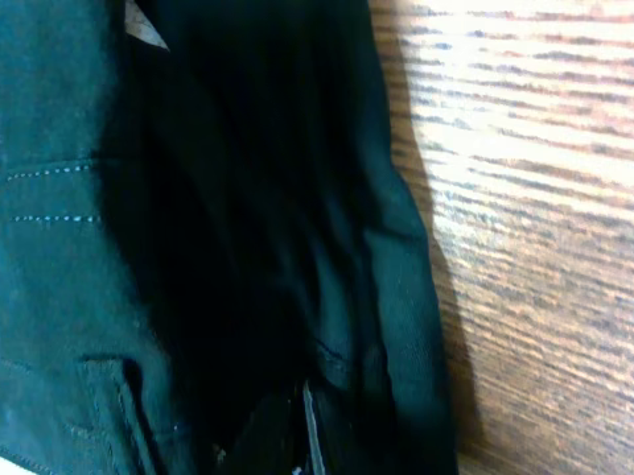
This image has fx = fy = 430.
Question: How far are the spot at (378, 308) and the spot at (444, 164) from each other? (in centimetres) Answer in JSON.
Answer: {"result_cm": 3.3}

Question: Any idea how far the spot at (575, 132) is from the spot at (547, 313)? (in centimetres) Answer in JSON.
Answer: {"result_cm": 3.3}

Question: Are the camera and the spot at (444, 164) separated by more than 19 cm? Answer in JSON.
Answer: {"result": false}

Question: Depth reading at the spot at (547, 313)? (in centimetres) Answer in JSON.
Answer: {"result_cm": 8.0}

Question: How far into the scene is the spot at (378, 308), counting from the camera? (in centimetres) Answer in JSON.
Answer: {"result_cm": 9.3}

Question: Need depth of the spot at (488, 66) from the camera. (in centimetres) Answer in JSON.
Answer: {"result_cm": 8.2}

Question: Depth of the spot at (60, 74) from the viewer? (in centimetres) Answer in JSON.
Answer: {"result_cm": 10.0}

